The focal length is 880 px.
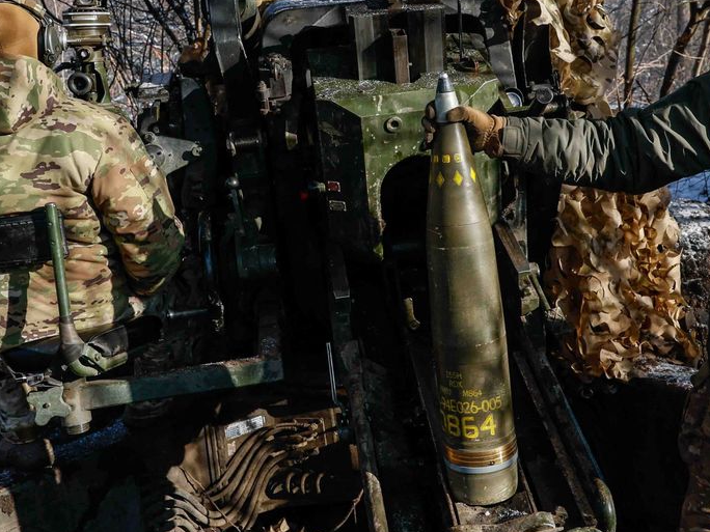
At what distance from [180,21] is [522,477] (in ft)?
21.1

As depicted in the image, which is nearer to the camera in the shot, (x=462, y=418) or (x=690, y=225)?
(x=462, y=418)

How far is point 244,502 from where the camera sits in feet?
13.9

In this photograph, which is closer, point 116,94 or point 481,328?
point 481,328

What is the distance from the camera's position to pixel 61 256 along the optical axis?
318cm

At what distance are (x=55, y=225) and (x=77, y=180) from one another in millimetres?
187

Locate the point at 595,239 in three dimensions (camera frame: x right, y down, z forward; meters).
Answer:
(1.17, -0.13, 4.19)

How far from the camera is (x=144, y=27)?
8.93 m

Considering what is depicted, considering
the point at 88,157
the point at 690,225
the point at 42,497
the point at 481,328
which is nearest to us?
the point at 481,328

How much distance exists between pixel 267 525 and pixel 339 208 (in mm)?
1849

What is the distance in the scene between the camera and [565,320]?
3629 millimetres

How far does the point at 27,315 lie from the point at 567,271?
2.40 metres

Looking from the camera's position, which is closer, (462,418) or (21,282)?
(462,418)

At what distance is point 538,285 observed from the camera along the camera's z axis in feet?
11.1

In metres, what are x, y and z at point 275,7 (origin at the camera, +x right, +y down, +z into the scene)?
(-0.37, -1.20, 4.00)

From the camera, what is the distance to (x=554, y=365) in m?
4.20

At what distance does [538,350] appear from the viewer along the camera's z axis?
341 centimetres

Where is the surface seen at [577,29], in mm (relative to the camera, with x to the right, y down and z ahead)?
(1162, -1234, 4409)

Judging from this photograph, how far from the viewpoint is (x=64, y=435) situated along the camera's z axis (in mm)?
4304

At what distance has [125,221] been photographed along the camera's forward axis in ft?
11.0

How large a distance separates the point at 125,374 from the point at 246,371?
1162 mm

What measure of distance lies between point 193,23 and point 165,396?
5253 millimetres

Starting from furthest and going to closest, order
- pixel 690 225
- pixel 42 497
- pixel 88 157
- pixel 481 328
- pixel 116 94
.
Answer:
pixel 116 94 > pixel 690 225 > pixel 42 497 > pixel 88 157 > pixel 481 328
